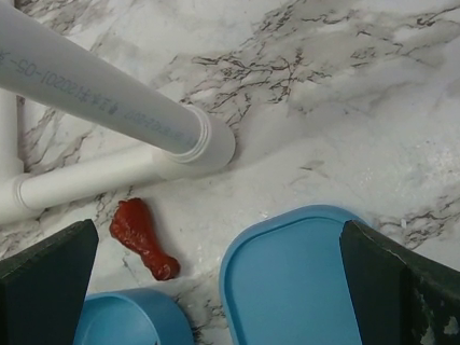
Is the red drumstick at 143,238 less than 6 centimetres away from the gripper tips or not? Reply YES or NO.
NO
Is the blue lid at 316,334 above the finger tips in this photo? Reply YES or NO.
NO
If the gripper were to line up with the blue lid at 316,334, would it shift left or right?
right
